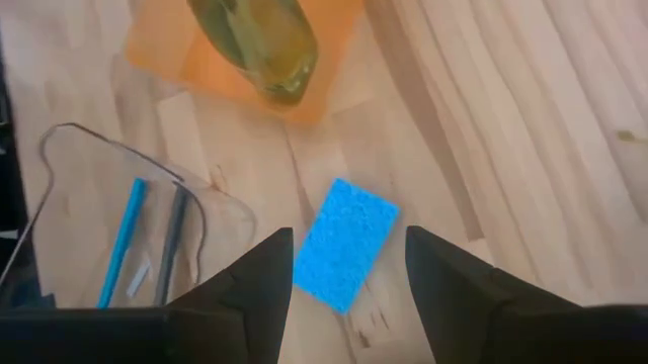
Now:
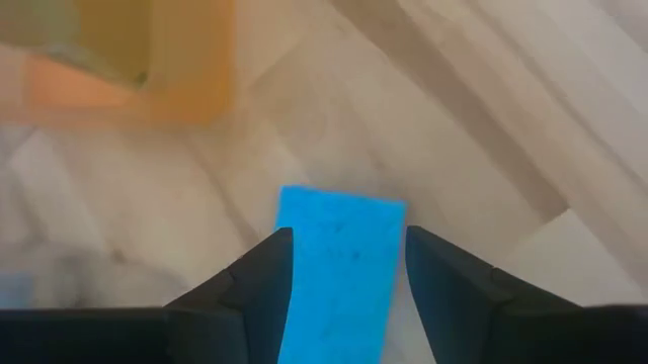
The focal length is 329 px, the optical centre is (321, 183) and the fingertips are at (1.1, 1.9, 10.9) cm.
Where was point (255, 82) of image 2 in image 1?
[336, 114]
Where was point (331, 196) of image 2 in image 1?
[360, 191]
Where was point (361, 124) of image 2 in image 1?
[389, 155]
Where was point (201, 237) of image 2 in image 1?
[275, 192]
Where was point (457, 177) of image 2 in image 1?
[432, 202]
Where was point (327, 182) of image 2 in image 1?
[360, 182]
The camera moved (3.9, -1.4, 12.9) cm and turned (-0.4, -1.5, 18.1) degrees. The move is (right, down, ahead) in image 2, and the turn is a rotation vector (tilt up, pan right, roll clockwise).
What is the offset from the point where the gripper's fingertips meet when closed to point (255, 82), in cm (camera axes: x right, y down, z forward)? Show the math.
Match in image 1: (336, 114)
Lens distortion: small
Corrected for the turn = (336, 114) rotated by (0.4, 1.5, -18.1) degrees = (322, 109)
Parallax in x = 322 - 255 = 67 px
Pixels from centre = 322 - 321 = 1 px
Depth = (focal length · move right - pixels from centre · move ahead) / parallax = (329 · 3.9 - 1 · 12.9) / 67 = (1283.1 - 12.9) / 67 = 1270.2 / 67 = 19.0 cm
Right of the camera = (x - centre x) · depth / focal length = (255 - 321) · 19.0 / 329 = -3.8 cm
Down from the camera = (y - centre y) · depth / focal length = (82 - 183) · 19.0 / 329 = -5.8 cm
Offset = (right, down, depth) - fingertips = (-3.8, -5.8, 19.0) - (1.1, 1.9, 10.9) = (-4.9, -7.7, 8.1) cm
Between the fingers? no
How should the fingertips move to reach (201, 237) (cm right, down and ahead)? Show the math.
Match in image 1: (275, 192)
Lens distortion: small
Corrected for the turn = (275, 192) rotated by (0.4, 1.5, -18.1) degrees = (288, 202)
Parallax in x = 288 - 201 = 87 px
Pixels from centre = 288 - 321 = -33 px
Depth = (focal length · move right - pixels from centre · move ahead) / parallax = (329 · 3.9 - (-33) · 12.9) / 87 = (1283.1 - (-425.7)) / 87 = 1708.8 / 87 = 19.6 cm
Right of the camera = (x - centre x) · depth / focal length = (201 - 321) · 19.6 / 329 = -7.1 cm
Down from the camera = (y - centre y) · depth / focal length = (237 - 183) · 19.6 / 329 = 3.2 cm
Offset = (right, down, depth) - fingertips = (-7.1, 3.2, 19.6) - (1.1, 1.9, 10.9) = (-8.2, 1.3, 8.7) cm
Between the fingers? no
